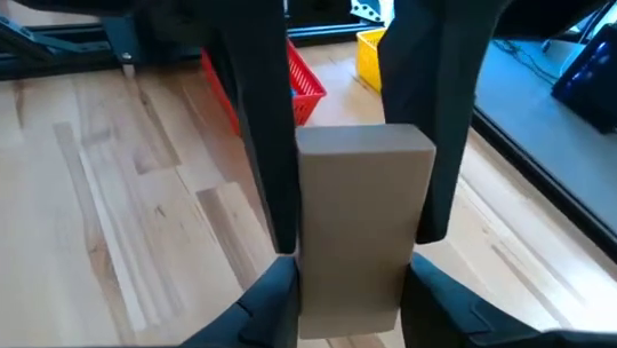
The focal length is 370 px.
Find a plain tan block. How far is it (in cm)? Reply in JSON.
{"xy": [365, 166], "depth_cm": 8.3}
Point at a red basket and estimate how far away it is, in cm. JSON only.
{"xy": [309, 89], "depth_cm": 44.7}
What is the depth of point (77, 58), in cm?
43.0
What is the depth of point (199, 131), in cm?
42.4
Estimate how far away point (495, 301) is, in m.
0.366
